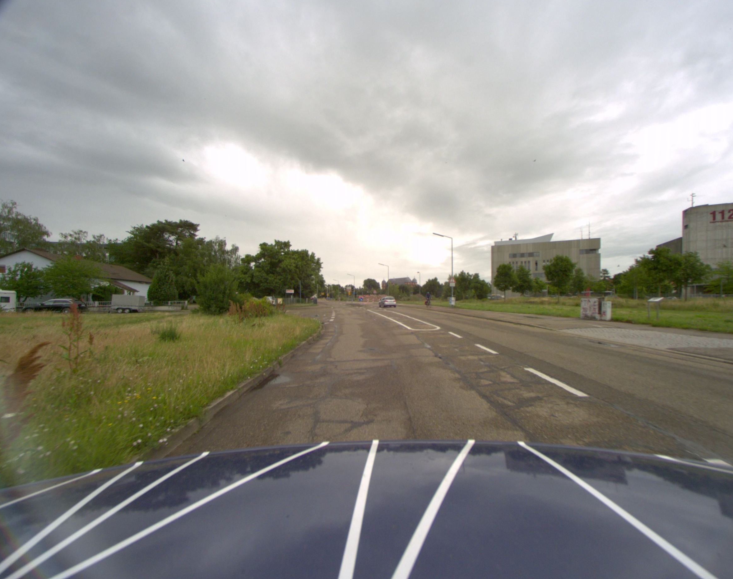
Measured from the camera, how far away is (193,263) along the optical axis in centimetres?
5996

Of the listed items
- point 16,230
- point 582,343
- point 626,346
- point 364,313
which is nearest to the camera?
point 626,346

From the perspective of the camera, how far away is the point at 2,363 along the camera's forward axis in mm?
5759

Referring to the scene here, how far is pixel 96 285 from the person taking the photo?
131ft

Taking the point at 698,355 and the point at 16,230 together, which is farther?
the point at 16,230

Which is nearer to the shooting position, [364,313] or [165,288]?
[364,313]

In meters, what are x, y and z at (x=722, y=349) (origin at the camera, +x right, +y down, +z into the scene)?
(9.59, 1.63, 7.22)

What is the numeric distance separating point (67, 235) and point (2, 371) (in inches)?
4176

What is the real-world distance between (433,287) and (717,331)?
6276 cm

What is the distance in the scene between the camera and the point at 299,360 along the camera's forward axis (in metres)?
7.71

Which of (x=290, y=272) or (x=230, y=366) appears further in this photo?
(x=290, y=272)

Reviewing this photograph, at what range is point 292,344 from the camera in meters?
8.59

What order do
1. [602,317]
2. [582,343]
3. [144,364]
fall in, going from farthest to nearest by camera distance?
[602,317] > [582,343] > [144,364]

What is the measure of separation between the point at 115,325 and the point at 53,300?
3368 centimetres

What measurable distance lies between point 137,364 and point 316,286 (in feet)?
175

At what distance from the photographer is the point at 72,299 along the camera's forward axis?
37.5 m

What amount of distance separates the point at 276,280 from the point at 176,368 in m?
34.8

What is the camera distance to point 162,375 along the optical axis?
507 centimetres

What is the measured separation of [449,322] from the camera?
58.1 ft

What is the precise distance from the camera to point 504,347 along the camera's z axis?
882 centimetres

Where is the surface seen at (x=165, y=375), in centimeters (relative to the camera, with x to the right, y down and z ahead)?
(-355, 153, 512)

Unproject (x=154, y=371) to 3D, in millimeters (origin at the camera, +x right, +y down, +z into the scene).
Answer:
(-3762, 1462, 5151)

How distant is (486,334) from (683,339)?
20.0 feet
